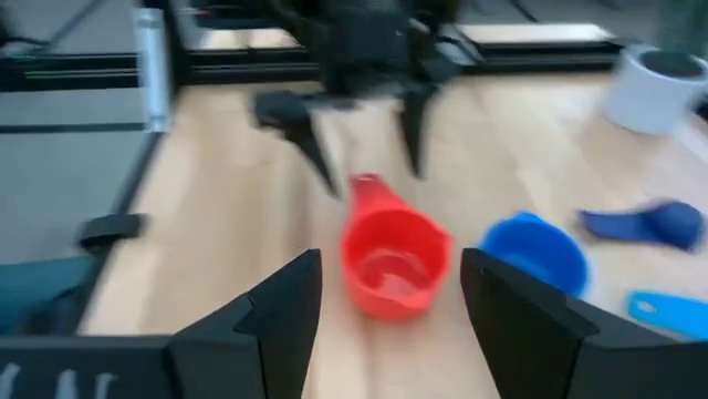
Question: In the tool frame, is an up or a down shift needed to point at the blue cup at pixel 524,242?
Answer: down

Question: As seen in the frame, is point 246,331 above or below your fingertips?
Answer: Below

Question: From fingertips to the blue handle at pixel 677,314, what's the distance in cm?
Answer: 28.8

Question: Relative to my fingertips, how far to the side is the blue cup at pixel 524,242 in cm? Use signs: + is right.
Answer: 13.3

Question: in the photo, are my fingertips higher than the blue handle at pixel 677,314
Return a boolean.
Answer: True

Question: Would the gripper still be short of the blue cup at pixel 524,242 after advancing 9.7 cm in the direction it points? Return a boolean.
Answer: True

